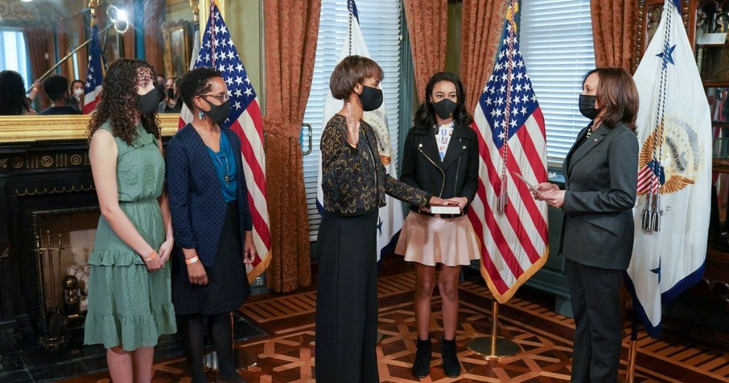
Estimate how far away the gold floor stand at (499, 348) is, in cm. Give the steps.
Edges: (468, 347), (520, 347)
Real size ≈ 31.6 cm
Apparent size = 520 - 468 = 52 px
Focal length ≈ 640 px
Distance from the camera = focal length * real size / apparent size = 640 * 31.6 / 52 = 388.9 cm
